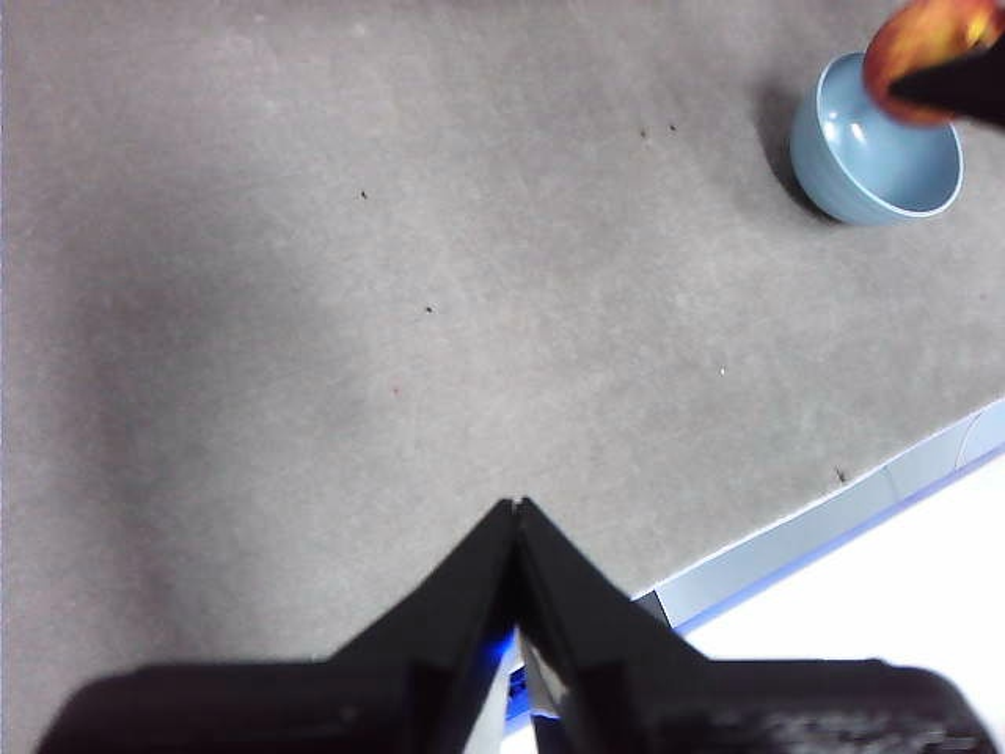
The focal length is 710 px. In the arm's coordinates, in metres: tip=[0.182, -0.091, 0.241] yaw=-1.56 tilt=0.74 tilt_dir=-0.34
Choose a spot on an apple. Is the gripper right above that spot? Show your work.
Apple: at (930, 32)
Spot straight below the gripper: (369, 597)
Offset right in the picture ≈ 0.242 m
Offset up in the picture ≈ 0.262 m
Picture right, in the arm's axes = (cos(yaw), sin(yaw)) = (cos(-1.56), sin(-1.56)) = (0.011, -1.000)
Picture up, in the arm's axes = (-sin(yaw), cos(yaw)) = (1.000, 0.011)
Move = offset right · picture right + offset up · picture up = 0.242 · (0.011, -1.000) + 0.262 · (1.000, 0.011) = (0.265, -0.239) m
Target = tip + move = (0.182, -0.091) + (0.265, -0.239) = (0.447, -0.330) m
Distance to move = √(0.265² + (-0.239)²) = 0.357 m
Lined up (within 0.02 m)? 0.357 ≥ 0.02, so no
